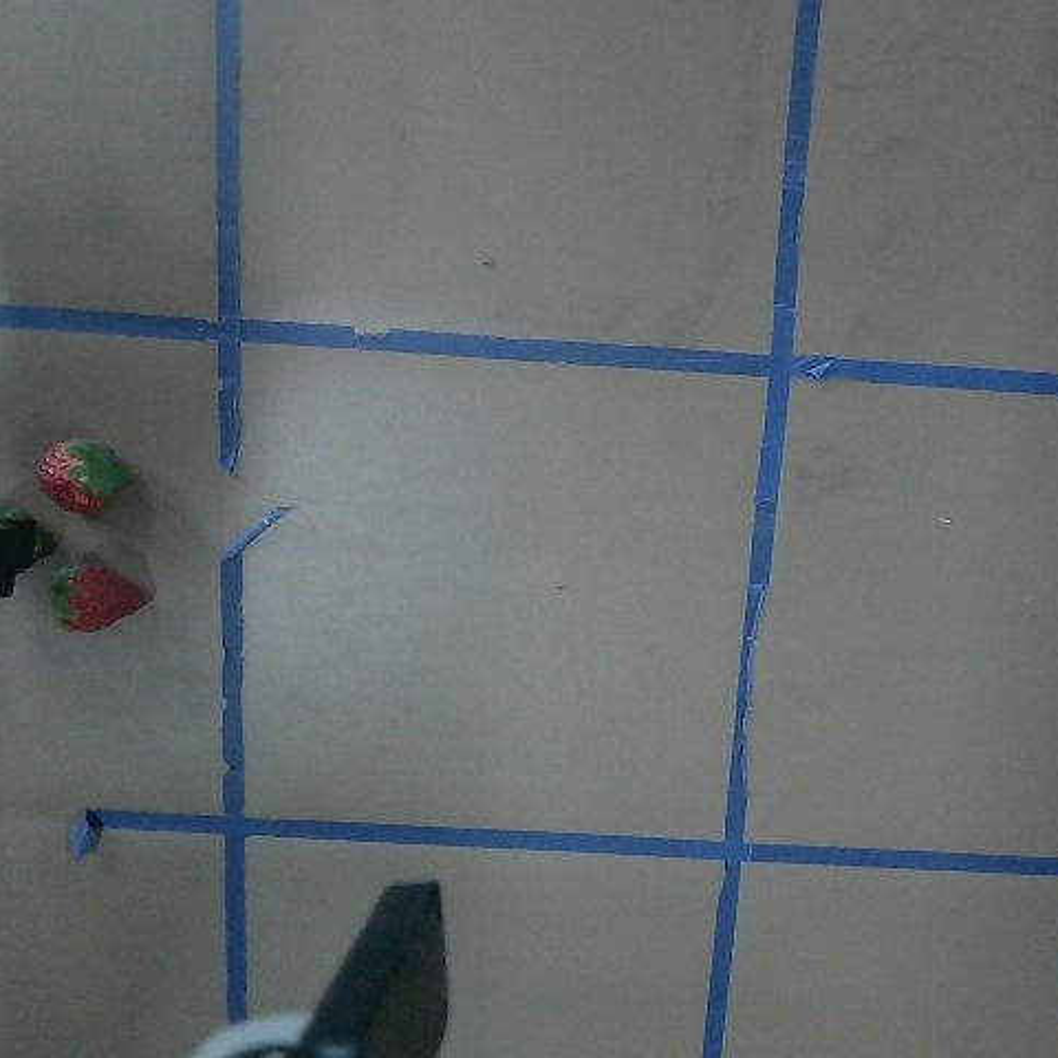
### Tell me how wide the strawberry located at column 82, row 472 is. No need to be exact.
3 centimetres

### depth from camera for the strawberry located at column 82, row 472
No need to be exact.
43 centimetres

